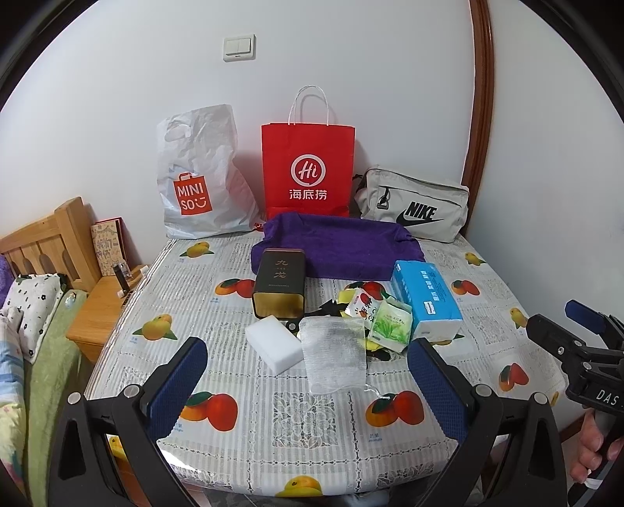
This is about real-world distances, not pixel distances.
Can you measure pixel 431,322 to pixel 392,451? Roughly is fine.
A string stretched from pixel 431,322 to pixel 392,451 would measure 20 centimetres.
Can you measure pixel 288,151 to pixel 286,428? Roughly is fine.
A string stretched from pixel 288,151 to pixel 286,428 would measure 56 centimetres.
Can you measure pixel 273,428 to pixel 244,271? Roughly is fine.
A string stretched from pixel 273,428 to pixel 244,271 would measure 32 centimetres.
